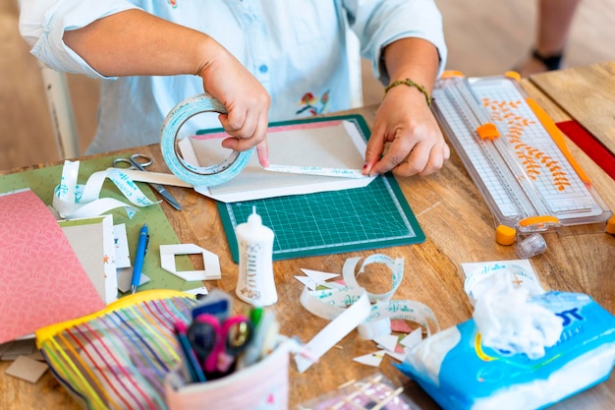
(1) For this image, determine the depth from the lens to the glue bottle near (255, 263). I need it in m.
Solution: 1.189 m
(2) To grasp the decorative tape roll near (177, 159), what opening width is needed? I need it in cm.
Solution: 10.6 cm
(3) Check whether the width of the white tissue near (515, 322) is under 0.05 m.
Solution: no
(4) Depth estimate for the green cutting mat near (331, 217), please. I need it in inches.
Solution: 53.3 in
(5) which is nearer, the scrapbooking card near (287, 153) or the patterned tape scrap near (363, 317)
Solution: the patterned tape scrap
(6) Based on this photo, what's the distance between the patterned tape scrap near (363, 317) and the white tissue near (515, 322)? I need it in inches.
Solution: 6.9 in
